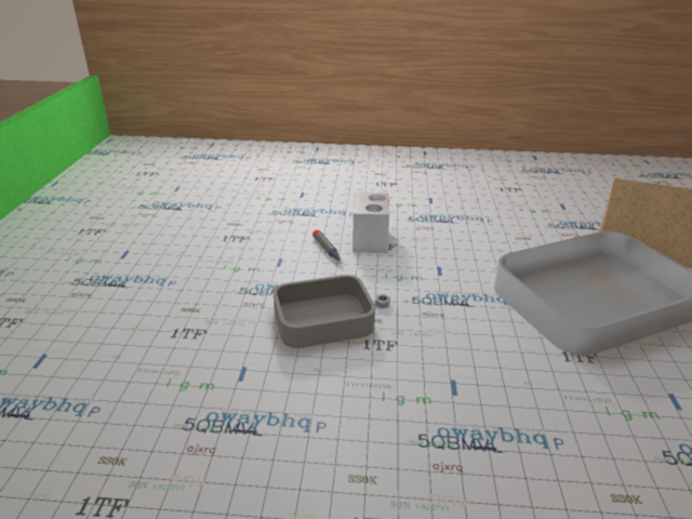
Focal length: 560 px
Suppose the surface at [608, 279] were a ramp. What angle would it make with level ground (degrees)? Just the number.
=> 0
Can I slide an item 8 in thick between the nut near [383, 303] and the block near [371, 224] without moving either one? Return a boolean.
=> False
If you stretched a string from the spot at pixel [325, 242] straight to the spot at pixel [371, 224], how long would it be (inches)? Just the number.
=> 3
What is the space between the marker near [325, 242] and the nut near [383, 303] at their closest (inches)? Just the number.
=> 4
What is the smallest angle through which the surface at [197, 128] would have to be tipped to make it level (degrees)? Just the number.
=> 90
